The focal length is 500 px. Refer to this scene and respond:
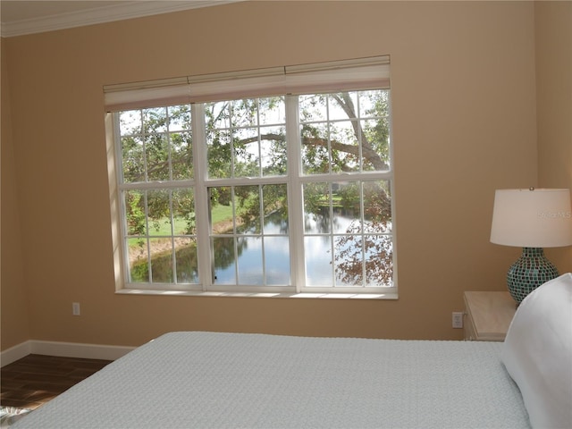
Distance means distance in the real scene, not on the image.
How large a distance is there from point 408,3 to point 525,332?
2.64 meters

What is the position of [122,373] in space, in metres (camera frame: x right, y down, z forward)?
(-0.62, 0.60, 1.90)

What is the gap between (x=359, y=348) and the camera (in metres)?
2.05

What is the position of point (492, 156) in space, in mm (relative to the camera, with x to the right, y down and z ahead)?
(1386, -388, 3383)

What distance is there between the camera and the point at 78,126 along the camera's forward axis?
14.0ft

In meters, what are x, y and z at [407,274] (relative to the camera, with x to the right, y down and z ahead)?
(0.86, 0.43, 3.58)

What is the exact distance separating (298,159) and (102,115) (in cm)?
171

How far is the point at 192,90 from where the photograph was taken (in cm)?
395

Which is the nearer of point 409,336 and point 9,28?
point 409,336

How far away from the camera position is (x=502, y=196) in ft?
8.43

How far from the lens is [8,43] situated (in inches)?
173

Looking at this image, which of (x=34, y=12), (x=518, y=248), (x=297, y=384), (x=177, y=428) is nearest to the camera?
(x=177, y=428)

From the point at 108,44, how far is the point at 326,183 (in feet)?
6.99

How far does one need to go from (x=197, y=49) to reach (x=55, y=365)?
2.85 metres

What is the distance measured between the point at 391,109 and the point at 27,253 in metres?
3.39

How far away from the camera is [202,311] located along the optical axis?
13.3ft

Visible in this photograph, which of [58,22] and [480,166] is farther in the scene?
[58,22]

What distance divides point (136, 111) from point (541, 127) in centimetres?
308

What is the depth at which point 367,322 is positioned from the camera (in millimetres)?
3674

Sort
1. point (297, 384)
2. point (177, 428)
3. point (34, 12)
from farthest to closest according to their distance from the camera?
point (34, 12) > point (297, 384) > point (177, 428)

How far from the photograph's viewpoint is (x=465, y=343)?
2066 mm

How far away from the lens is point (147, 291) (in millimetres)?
4223
